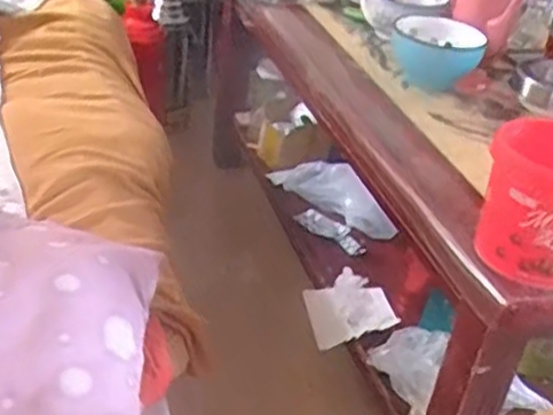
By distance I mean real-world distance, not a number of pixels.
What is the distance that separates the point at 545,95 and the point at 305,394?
652mm

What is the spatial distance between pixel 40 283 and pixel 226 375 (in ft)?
2.46

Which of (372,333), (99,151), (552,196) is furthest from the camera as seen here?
(372,333)

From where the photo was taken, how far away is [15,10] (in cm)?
134.9

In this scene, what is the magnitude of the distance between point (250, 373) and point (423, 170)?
57.3cm

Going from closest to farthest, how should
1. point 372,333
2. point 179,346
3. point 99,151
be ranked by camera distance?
point 179,346
point 99,151
point 372,333

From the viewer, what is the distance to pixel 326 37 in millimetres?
1453

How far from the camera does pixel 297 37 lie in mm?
1472

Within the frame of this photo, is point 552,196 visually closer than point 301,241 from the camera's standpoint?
Yes

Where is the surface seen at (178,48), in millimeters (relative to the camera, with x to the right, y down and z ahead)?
(-257, -415, 2003)

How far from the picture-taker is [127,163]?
101.8 cm

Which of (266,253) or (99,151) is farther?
(266,253)

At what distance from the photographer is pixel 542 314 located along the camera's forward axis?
742 millimetres

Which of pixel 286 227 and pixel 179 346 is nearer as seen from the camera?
pixel 179 346

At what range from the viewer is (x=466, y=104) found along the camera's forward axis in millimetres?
1132

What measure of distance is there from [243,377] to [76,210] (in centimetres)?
57.1

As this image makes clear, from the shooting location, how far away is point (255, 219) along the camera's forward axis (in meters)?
1.92

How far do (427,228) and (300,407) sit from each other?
0.59 metres

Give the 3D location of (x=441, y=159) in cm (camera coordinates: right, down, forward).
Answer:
(21.4, -6.2, 98.8)

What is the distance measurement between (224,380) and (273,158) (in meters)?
0.50

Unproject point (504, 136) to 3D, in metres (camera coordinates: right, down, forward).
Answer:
(0.228, -0.071, 0.761)

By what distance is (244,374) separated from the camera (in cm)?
137.8

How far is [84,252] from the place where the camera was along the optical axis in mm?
746
